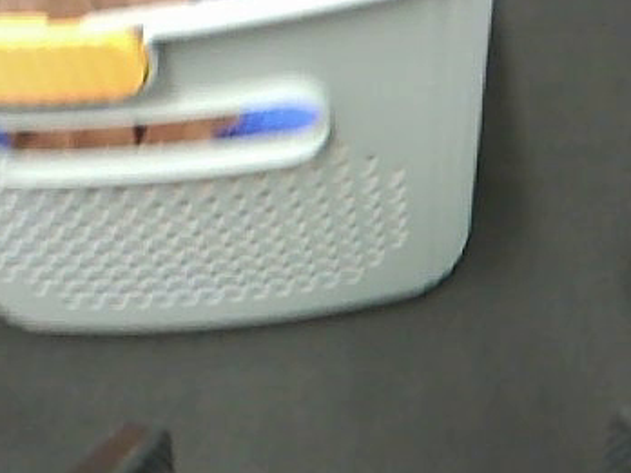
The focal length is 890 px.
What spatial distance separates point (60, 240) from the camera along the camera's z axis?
1.165ft

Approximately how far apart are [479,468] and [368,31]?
19.2 centimetres

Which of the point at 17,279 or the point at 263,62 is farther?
the point at 17,279

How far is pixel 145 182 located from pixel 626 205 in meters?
0.244

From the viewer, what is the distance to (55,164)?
317 mm

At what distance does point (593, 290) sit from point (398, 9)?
200mm

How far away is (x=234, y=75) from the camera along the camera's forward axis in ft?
0.923

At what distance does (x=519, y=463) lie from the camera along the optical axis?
367 mm

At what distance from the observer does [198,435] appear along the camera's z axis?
393 millimetres

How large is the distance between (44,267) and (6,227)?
0.030 meters

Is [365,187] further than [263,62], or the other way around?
[365,187]

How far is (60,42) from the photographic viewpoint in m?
0.261

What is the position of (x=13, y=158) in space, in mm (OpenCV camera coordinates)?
(-104, -27, 320)

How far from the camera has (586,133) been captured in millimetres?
468

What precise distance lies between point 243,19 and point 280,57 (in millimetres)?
21

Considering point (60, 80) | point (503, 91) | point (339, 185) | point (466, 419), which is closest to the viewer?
point (60, 80)

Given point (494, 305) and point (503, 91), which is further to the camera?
point (503, 91)

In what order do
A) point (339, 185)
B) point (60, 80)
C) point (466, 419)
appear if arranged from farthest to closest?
1. point (466, 419)
2. point (339, 185)
3. point (60, 80)

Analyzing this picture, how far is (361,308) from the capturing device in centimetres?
42.0

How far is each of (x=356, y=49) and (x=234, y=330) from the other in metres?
0.183

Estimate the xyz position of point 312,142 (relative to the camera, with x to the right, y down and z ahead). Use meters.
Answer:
(-0.001, -0.032, 0.308)

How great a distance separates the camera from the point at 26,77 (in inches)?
10.64

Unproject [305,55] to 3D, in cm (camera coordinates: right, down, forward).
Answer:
(-0.3, -5.6, 27.7)
